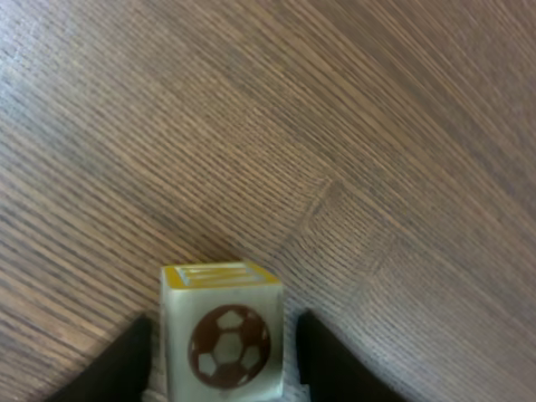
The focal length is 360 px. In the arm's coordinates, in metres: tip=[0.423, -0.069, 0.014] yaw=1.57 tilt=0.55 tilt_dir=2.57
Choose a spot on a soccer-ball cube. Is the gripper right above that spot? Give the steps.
Soccer-ball cube: pixel (221, 296)
Going straight down, the gripper lands at: (224, 330)
Error right in the picture ≈ -0.003 m
Error up in the picture ≈ 0.010 m
Picture right, in the arm's axes = (cos(yaw), sin(yaw)) = (cos(1.57), sin(1.57)) = (0.001, 1.000)
Picture up, in the arm's axes = (-sin(yaw), cos(yaw)) = (-1.000, 0.001)
Move = error right · picture right + error up · picture up = -0.003 · (0.001, 1.000) + 0.010 · (-1.000, 0.001) = (-0.010, -0.003) m
Goal = tip + move = (0.423, -0.069) + (-0.010, -0.003) = (0.413, -0.072) m
Distance to move = √((-0.010)² + (-0.003)²) = 0.010 m
Lined up (within 0.02 m)? 0.010 < 0.02, so yes
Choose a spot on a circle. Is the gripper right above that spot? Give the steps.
Circle: pixel (229, 344)
Going straight down, the gripper lands at: (224, 330)
Error right in the picture ≈ -0.001 m
Error up in the picture ≈ -0.002 m
Picture right, in the arm's axes = (cos(yaw), sin(yaw)) = (cos(1.57), sin(1.57)) = (0.001, 1.000)
Picture up, in the arm's axes = (-sin(yaw), cos(yaw)) = (-1.000, 0.001)
Move = error right · picture right + error up · picture up = -0.001 · (0.001, 1.000) + (-0.002) · (-1.000, 0.001) = (0.002, -0.001) m
Goal = tip + move = (0.423, -0.069) + (0.002, -0.001) = (0.425, -0.070) m
Distance to move = √(0.002² + (-0.001)²) = 0.002 m
Lined up (within 0.02 m)? 0.002 < 0.02, so yes
